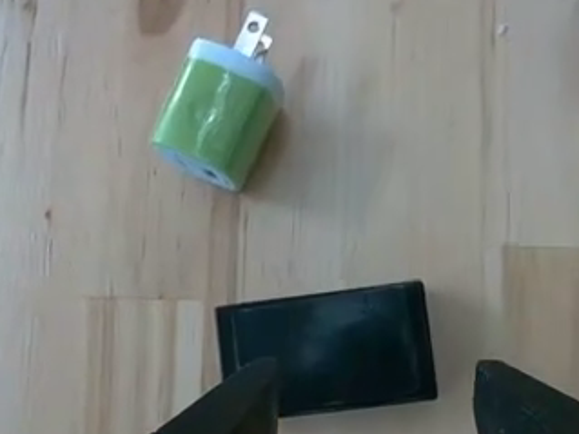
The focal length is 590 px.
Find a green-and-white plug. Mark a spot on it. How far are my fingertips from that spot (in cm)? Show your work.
Where the fingertips would meet: at (374, 395), depth ≈ 11.0 cm
Green-and-white plug: at (218, 115), depth ≈ 16.9 cm
Ahead = object depth - fingertip depth = 16.9 - 11.0 = 5.9 cm
Right of the fingertips ≈ -3.9 cm
Down from the fingertips ≈ -7.0 cm
Straight-line distance = √(ahead² + right² + down²) = √(5.9² + (-3.9)² + (-7.0)²) = 10.0 cm
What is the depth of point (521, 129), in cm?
18.8
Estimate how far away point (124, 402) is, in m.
0.191
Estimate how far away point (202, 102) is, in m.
0.169
